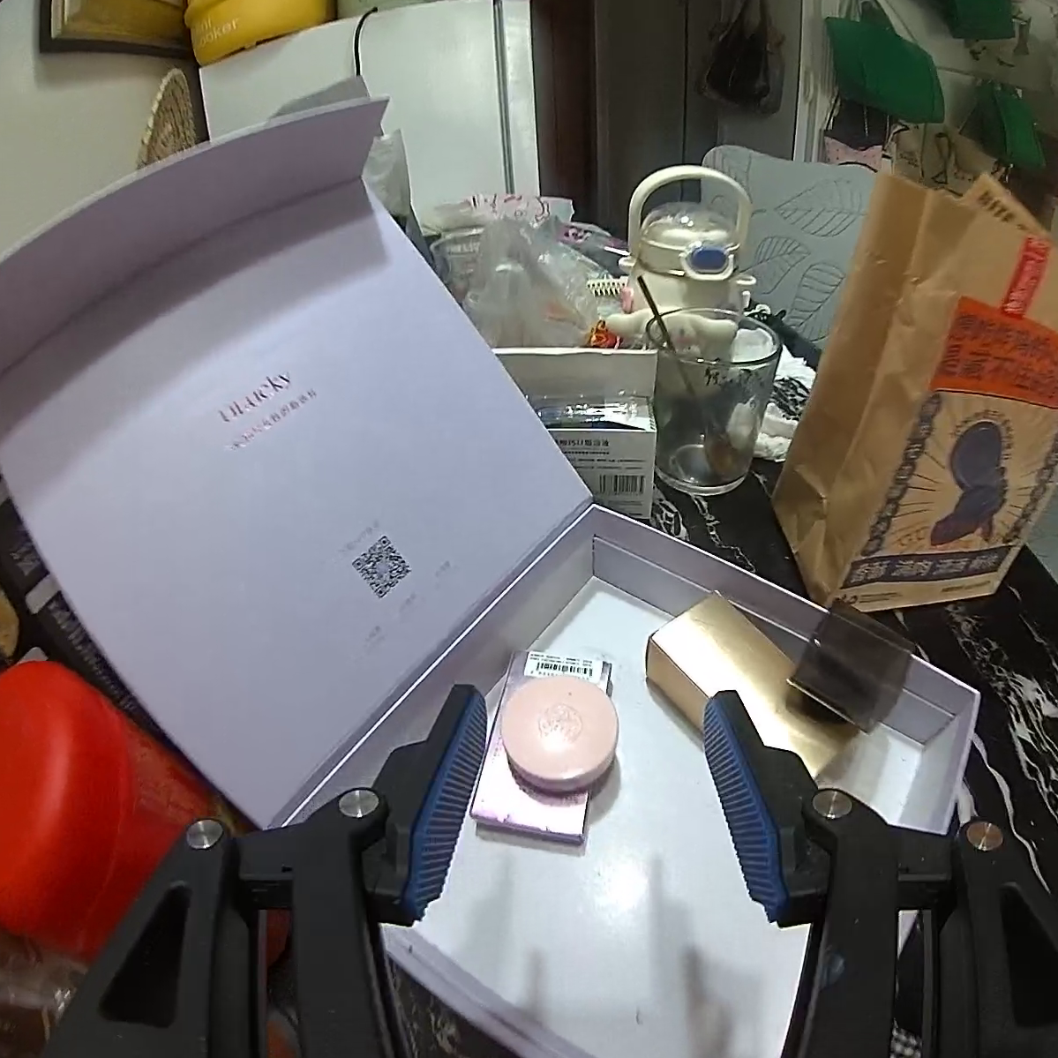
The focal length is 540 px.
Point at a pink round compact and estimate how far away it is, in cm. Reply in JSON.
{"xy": [555, 724], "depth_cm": 21.9}
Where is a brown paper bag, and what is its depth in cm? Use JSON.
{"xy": [971, 342], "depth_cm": 17.0}
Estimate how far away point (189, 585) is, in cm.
16.0
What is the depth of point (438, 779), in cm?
8.5
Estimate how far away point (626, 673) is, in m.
0.28
